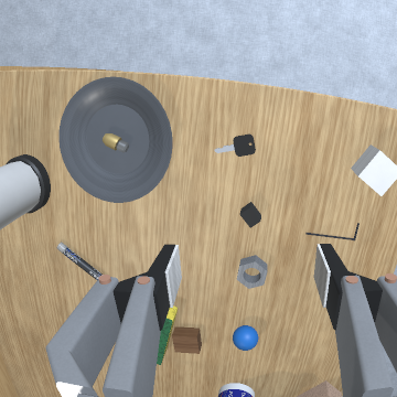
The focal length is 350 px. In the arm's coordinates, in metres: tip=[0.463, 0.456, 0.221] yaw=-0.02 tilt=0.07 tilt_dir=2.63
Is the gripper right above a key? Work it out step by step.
Key: at (239, 145)
Going straight down, the gripper lands at: (262, 148)
Gap right in the image ≈ -0.027 m
Gap up in the image ≈ 0.002 m
Image right, in the arm's axes = (cos(yaw), sin(yaw)) = (cos(-0.02), sin(-0.02)) = (1.000, -0.020)
Image up, in the arm's axes = (-sin(yaw), cos(yaw)) = (0.020, 1.000)
Move = gap right × image right + gap up × image up = -0.027 × (1.000, -0.020) + 0.002 × (0.020, 1.000) = (-0.027, 0.003) m
Target = tip + move = (0.463, 0.456) + (-0.027, 0.003) = (0.436, 0.459) m
Length of the move = √((-0.027)² + 0.003²) = 0.027 m
Lined up (within 0.02 m)? 0.027 ≥ 0.02, so no
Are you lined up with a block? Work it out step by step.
Block: at (251, 214)
Going straight down, the gripper lands at: (262, 148)
Gap right in the image ≈ -0.012 m
Gap up in the image ≈ -0.080 m
Image right, in the arm's axes = (cos(yaw), sin(yaw)) = (cos(-0.02), sin(-0.02)) = (1.000, -0.020)
Image up, in the arm's axes = (-sin(yaw), cos(yaw)) = (0.020, 1.000)
Move = gap right × image right + gap up × image up = -0.012 × (1.000, -0.020) + (-0.080) × (0.020, 1.000) = (-0.014, -0.080) m
Target = tip + move = (0.463, 0.456) + (-0.014, -0.080) = (0.449, 0.376) m
Length of the move = √((-0.014)² + (-0.080)²) = 0.081 m
Lined up (within 0.02 m)? 0.081 ≥ 0.02, so no
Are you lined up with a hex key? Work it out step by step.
Hex key: at (336, 236)
Going straight down, the gripper lands at: (262, 148)
Gap right in the image ≈ 0.103 m
Gap up in the image ≈ -0.118 m
Image right, in the arm's axes = (cos(yaw), sin(yaw)) = (cos(-0.02), sin(-0.02)) = (1.000, -0.020)
Image up, in the arm's axes = (-sin(yaw), cos(yaw)) = (0.020, 1.000)
Move = gap right × image right + gap up × image up = 0.103 × (1.000, -0.020) + (-0.118) × (0.020, 1.000) = (0.101, -0.120) m
Target = tip + move = (0.463, 0.456) + (0.101, -0.120) = (0.564, 0.336) m
Length of the move = √(0.101² + (-0.120)²) = 0.157 m
Lined up (within 0.02 m)? 0.157 ≥ 0.02, so no
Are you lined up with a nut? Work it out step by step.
Nut: at (249, 278)
Going straight down, the gripper lands at: (262, 148)
Gap right in the image ≈ -0.014 m
Gap up in the image ≈ -0.181 m
Image right, in the arm's axes = (cos(yaw), sin(yaw)) = (cos(-0.02), sin(-0.02)) = (1.000, -0.020)
Image up, in the arm's axes = (-sin(yaw), cos(yaw)) = (0.020, 1.000)
Move = gap right × image right + gap up × image up = -0.014 × (1.000, -0.020) + (-0.181) × (0.020, 1.000) = (-0.018, -0.181) m
Target = tip + move = (0.463, 0.456) + (-0.018, -0.181) = (0.445, 0.275) m
Length of the move = √((-0.018)² + (-0.181)²) = 0.182 m
Lined up (within 0.02 m)? 0.182 ≥ 0.02, so no
